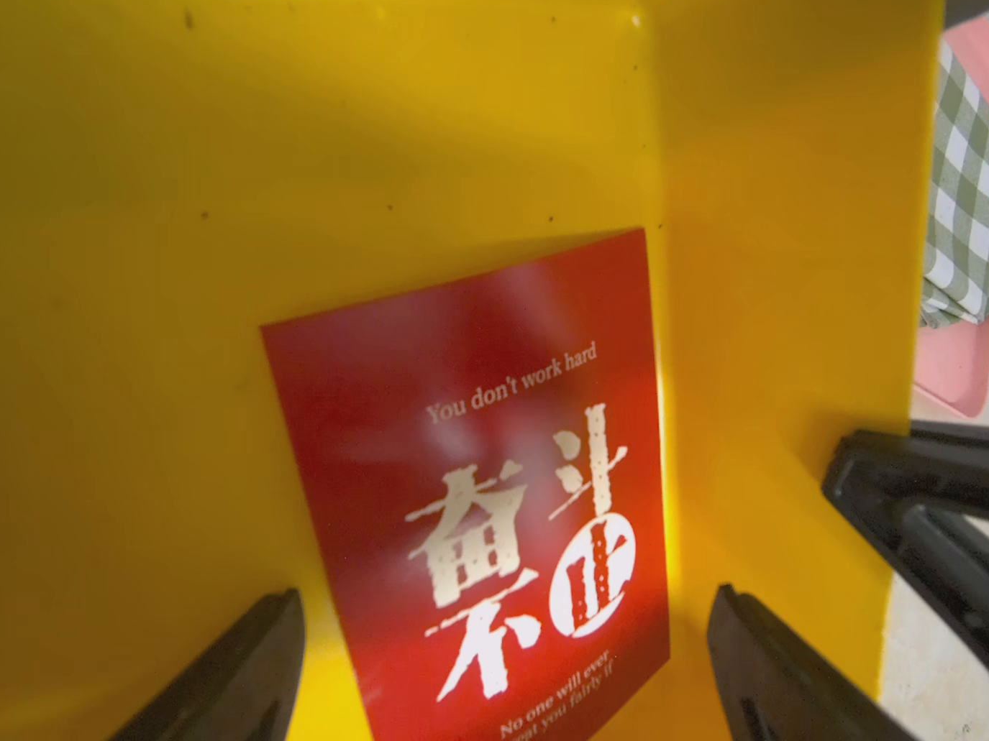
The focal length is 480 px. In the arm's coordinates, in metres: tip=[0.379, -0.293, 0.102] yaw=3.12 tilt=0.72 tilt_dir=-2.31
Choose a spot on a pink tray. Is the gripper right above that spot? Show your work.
Pink tray: at (954, 359)
Going straight down, the gripper lands at: (465, 582)
Error right in the image: about 0.441 m
Error up in the image: about 0.047 m
Image right, in the arm's axes = (cos(yaw), sin(yaw)) = (cos(3.12), sin(3.12)) = (-1.000, 0.022)
Image up, in the arm's axes = (-sin(yaw), cos(yaw)) = (-0.022, -1.000)
Move = error right * image right + error up * image up = 0.441 * (-1.000, 0.022) + 0.047 * (-0.022, -1.000) = (-0.442, -0.037) m
Goal = tip + move = (0.379, -0.293) + (-0.442, -0.037) = (-0.063, -0.330) m
Length of the move = sqrt((-0.442)^2 + (-0.037)^2) = 0.444 m
Lined up (within 0.02 m)? 0.444 >= 0.02, so no
